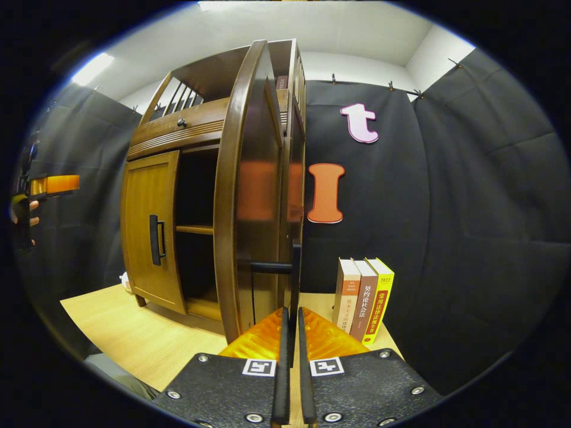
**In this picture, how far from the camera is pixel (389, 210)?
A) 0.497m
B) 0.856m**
B)

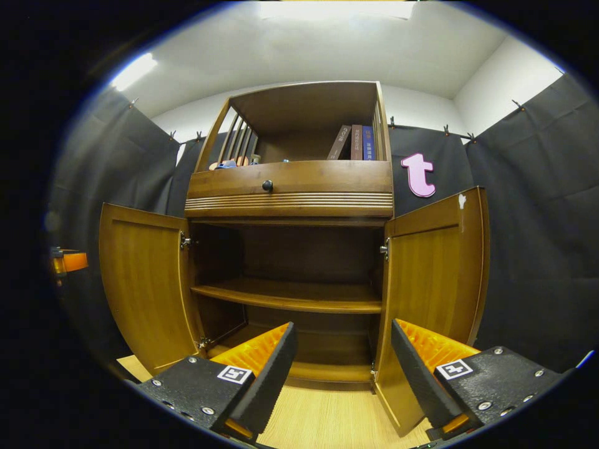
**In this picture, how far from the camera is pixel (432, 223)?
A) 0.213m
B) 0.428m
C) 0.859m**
A)

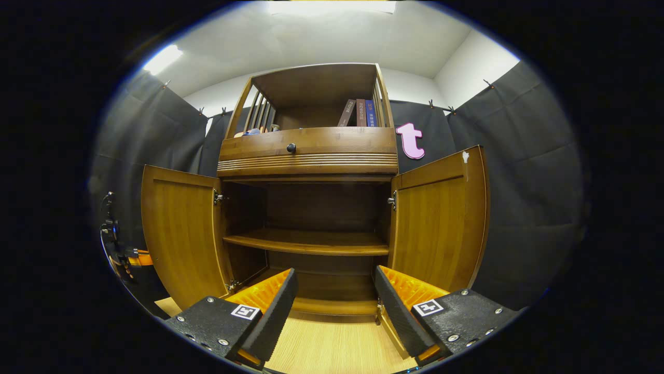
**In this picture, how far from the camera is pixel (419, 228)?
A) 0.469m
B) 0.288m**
B)

